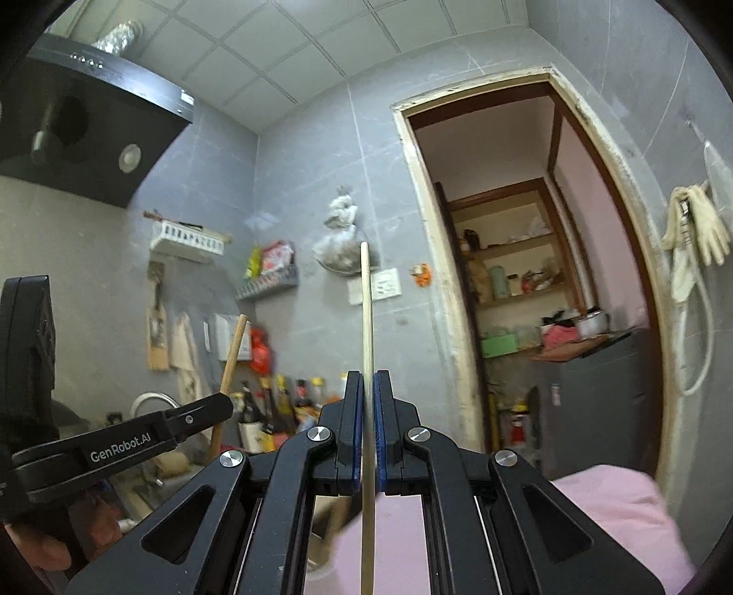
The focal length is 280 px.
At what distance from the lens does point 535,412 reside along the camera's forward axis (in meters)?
1.380

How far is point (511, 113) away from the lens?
137.0 centimetres

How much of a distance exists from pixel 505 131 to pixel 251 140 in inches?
67.20

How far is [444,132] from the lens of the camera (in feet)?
5.386

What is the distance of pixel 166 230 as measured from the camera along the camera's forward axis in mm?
681

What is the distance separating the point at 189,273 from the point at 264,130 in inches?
39.12

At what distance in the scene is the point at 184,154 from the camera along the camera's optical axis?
2.872 ft

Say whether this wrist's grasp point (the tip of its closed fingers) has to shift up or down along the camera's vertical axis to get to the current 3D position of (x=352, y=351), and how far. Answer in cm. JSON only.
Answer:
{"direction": "down", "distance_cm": 11.2}

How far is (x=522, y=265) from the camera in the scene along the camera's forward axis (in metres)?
1.872

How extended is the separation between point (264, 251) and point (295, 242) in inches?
5.44

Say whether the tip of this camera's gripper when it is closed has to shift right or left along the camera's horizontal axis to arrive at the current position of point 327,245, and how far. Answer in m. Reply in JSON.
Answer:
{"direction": "left", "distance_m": 0.115}

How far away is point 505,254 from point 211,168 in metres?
1.999

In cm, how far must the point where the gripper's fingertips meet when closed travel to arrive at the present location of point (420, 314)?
70.9

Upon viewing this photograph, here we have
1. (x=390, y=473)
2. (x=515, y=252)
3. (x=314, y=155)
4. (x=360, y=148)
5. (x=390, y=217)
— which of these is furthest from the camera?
(x=515, y=252)

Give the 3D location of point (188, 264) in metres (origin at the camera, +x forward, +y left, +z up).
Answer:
(0.863, 0.628, 0.148)

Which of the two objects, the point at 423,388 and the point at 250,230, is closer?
the point at 423,388

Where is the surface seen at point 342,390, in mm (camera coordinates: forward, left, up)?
(898, 70, -278)

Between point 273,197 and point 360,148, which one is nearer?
point 360,148

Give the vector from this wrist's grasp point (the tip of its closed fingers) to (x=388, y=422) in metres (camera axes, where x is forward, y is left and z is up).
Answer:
(-0.043, -0.007, -0.002)

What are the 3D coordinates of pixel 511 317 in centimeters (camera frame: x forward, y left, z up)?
(186.7, -108.0, -8.6)

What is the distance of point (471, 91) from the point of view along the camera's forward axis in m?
0.817

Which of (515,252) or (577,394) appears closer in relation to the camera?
(577,394)

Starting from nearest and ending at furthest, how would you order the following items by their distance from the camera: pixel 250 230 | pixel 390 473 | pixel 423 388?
pixel 390 473 → pixel 423 388 → pixel 250 230

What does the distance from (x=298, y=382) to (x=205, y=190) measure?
0.864 metres

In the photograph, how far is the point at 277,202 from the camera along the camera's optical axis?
115.4 centimetres

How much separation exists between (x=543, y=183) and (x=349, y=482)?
7.666 feet

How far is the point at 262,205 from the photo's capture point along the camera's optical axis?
120.0 centimetres
